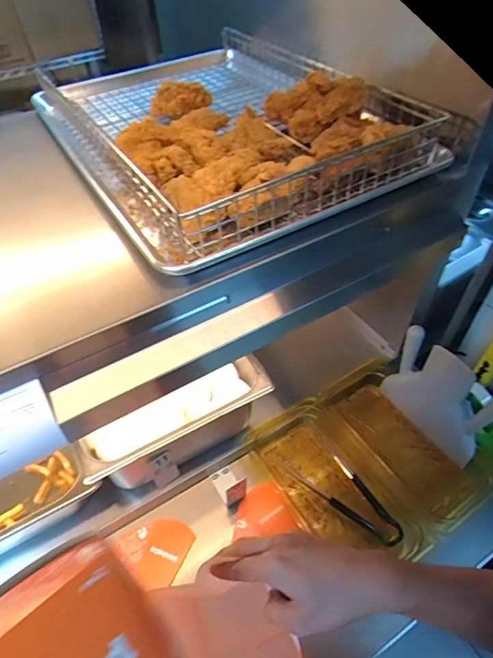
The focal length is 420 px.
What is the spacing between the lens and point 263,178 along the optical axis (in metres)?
0.49

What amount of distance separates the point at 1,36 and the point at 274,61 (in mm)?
1419

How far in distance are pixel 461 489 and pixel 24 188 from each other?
871 millimetres

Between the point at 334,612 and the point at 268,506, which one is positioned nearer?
the point at 334,612

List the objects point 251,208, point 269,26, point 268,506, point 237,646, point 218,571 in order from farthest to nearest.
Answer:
point 269,26 > point 268,506 > point 237,646 > point 251,208 > point 218,571

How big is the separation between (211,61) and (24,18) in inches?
47.12

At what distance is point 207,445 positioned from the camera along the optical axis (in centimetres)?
78.2

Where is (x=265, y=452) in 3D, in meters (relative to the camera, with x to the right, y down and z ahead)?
(0.036, 0.239, 0.814)

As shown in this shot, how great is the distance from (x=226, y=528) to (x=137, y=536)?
15.4cm

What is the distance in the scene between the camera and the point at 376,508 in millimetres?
711

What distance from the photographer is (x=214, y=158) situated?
55.8 cm

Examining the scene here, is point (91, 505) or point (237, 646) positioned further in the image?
point (91, 505)

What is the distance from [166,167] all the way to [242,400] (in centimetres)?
36.7

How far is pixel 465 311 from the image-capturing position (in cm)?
85.6

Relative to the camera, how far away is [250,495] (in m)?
0.76

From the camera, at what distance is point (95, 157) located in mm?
675

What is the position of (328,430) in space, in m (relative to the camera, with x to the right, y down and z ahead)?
(0.154, 0.191, 0.797)

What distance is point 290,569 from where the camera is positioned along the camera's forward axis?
366mm

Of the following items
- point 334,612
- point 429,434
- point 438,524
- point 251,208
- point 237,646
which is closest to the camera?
point 334,612

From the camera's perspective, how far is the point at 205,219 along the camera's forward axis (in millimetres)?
497

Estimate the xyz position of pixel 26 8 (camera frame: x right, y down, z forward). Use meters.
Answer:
(-0.849, -1.235, 1.602)

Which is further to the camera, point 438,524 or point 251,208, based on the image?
point 438,524

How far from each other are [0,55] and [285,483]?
1917 mm
